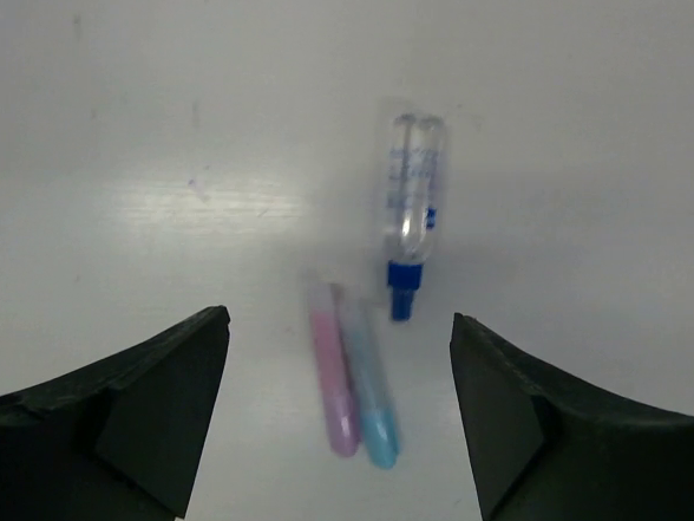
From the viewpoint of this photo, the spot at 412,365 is 12.5 inches away.
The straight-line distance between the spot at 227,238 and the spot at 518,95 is 8.4 inches.
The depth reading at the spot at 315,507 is 12.8 inches.
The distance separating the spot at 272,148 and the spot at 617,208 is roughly 9.4 inches.
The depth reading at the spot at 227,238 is 11.9 inches.
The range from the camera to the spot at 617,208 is 12.4 inches.
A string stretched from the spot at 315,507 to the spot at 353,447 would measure 2.4 inches.
